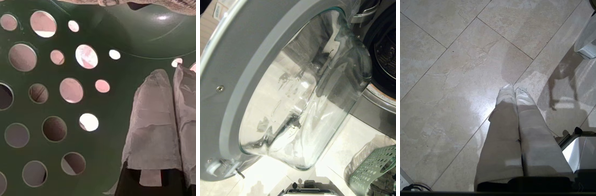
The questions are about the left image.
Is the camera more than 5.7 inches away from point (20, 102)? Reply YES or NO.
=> YES
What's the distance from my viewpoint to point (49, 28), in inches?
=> I'd say 9.4 inches.
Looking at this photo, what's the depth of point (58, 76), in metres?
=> 0.231 metres, roughly.
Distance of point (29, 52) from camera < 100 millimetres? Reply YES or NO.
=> NO
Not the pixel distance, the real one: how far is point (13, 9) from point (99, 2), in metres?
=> approx 0.074 metres
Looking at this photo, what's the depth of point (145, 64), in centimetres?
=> Approximately 26.0 centimetres.
